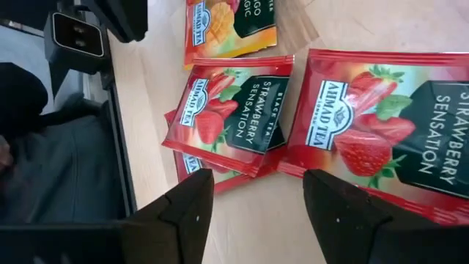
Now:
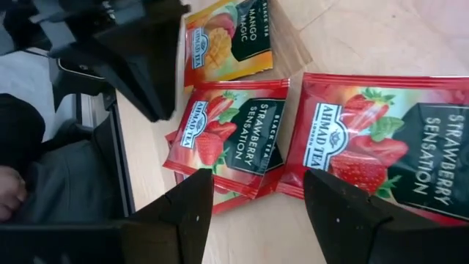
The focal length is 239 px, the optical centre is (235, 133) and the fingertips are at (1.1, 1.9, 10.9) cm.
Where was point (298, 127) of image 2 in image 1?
[301, 105]
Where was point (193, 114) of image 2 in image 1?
[193, 92]
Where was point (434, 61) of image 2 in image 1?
[449, 37]
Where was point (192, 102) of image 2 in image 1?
[192, 80]
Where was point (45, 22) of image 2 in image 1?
out of view
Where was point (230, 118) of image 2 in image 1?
[231, 96]
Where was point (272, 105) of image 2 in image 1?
[276, 83]
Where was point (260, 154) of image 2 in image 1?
[262, 132]
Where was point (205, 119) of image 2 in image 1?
[205, 97]
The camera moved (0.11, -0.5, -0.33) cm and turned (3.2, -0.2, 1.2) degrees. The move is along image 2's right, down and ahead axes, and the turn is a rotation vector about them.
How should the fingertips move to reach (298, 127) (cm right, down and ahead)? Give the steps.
In image 1: (301, 105)
Lens distortion: small
With the camera's turn undone = (301, 105) rotated by (-3.2, 0.2, -1.2) degrees = (301, 117)
Parallax in y = 117 - 127 = -10 px
Pixels from centre = 117 - 133 = -16 px
Depth = (focal length · move down - pixels from centre · move ahead) / parallax = (239 · (-0.5) - (-16) · (-0.33)) / (-10) = (-119.5 - 5.28) / (-10) = -124.78 / (-10) = 12.5 cm
Right of the camera = (x - centre x) · depth / focal length = (298 - 235) · 12.5 / 239 = 3.3 cm
Down from the camera = (y - centre y) · depth / focal length = (127 - 133) · 12.5 / 239 = -0.3 cm
Offset = (right, down, depth) - fingertips = (3.3, -0.3, 12.5) - (1.1, 1.9, 10.9) = (2.2, -2.2, 1.6) cm
Between the fingers? no
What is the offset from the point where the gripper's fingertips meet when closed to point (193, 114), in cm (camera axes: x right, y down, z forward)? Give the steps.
In image 1: (193, 92)
Lens distortion: small
With the camera's turn undone = (193, 92) rotated by (-3.2, 0.2, -1.2) degrees = (193, 107)
Parallax in y = 107 - 114 = -7 px, too small to triangulate
Depth by eye ≈ 16.3 cm
Right of the camera = (x - centre x) · depth / focal length = (193 - 235) · 16.3 / 239 = -2.9 cm
Down from the camera = (y - centre y) · depth / focal length = (114 - 133) · 16.3 / 239 = -1.3 cm
Offset = (right, down, depth) - fingertips = (-2.9, -1.3, 16.3) - (1.1, 1.9, 10.9) = (-4.0, -3.2, 5.4) cm
Between the fingers? no
